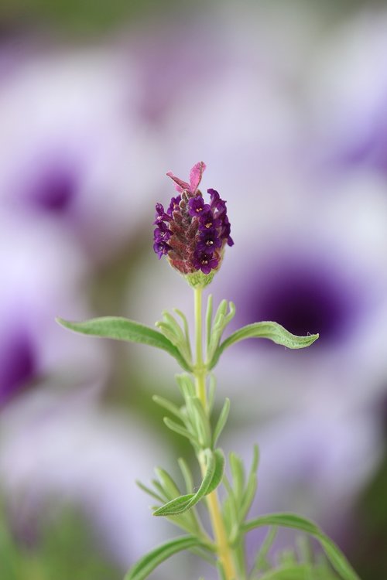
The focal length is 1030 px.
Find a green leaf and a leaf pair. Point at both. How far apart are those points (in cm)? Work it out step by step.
Green leaf: at (125, 333), depth ≈ 19.0 cm
Leaf pair: at (179, 335), depth ≈ 20.3 cm
Gap in the image plane ≈ 1.0 cm
Depth gap = 20.3 - 19.0 = 1.3 cm
Distance = √(gap in the image plane² + depth gap²) = √(1.0² + 1.3²) = 1.6 cm
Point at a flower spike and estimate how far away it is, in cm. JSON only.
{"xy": [192, 229], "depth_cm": 18.6}
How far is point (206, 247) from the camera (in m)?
0.184
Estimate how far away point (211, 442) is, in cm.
20.8
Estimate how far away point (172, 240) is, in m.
0.189
